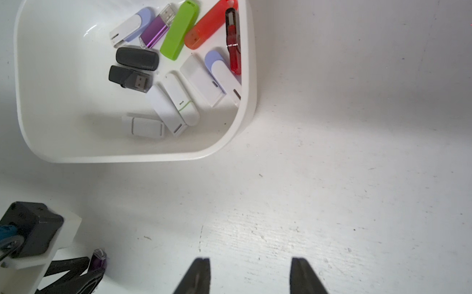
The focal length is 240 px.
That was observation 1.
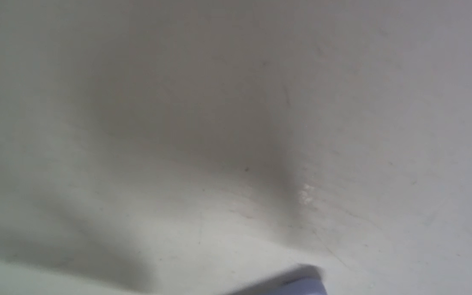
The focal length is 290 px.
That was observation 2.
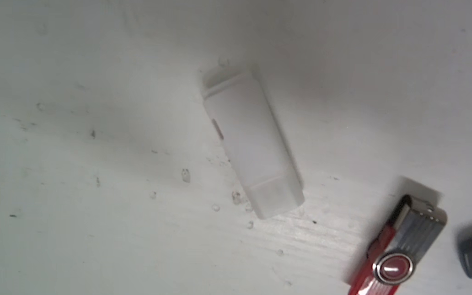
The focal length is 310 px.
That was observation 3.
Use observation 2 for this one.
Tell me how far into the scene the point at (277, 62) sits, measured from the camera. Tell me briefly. Approximately 2.7 in.
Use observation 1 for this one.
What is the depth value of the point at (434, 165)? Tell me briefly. Looks like 7.4 in.
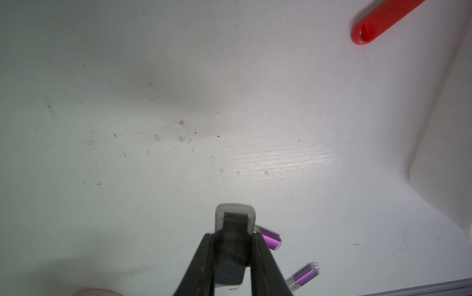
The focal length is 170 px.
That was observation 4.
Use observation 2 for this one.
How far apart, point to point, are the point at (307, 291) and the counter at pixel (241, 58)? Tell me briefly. About 3.3 in.
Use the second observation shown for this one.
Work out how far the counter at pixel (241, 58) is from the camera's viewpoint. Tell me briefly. Somewhere near 2.7 in.
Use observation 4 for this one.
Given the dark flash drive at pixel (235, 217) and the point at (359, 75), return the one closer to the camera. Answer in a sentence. The dark flash drive at pixel (235, 217) is closest.
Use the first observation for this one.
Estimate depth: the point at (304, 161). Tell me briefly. Roughly 8.6 in.
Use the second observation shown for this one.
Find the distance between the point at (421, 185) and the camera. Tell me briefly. Looks like 3.7 in.
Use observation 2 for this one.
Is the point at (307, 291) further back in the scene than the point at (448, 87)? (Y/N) Y
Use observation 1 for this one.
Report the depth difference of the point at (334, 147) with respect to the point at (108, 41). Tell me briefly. Estimated -2.9 in.
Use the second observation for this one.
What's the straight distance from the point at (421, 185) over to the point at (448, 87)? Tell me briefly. Close to 1.2 in.
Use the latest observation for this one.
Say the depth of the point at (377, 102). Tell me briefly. Somewhere near 6.2 in.
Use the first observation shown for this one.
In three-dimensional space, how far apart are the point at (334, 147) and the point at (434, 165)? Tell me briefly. Just about 3.0 in.
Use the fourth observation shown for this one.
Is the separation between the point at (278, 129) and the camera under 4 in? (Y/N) N
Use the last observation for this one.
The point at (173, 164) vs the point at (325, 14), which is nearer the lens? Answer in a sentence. The point at (325, 14) is closer.
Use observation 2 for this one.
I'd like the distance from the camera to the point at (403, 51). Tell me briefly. Close to 2.8 in.
